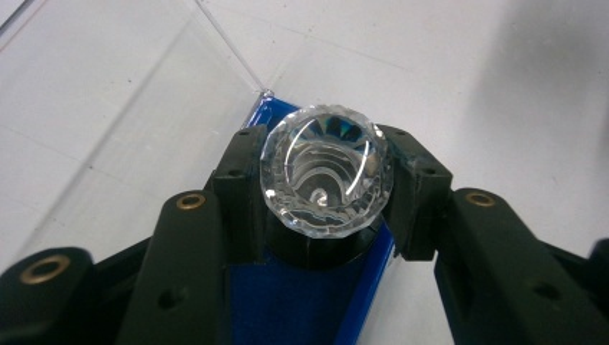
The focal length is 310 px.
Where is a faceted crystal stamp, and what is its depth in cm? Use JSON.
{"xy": [326, 168], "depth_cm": 9.5}
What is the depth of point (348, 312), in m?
0.123
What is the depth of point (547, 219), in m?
0.147
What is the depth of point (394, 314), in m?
0.136
